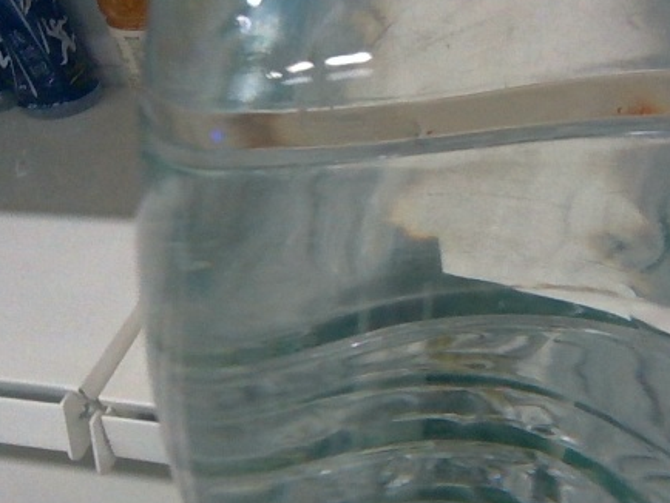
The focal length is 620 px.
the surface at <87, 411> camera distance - 31 centimeters
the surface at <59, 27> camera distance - 53 centimeters
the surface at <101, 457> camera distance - 31 centimeters
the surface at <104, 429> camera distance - 32 centimeters
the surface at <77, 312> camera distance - 35 centimeters
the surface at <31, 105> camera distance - 54 centimeters
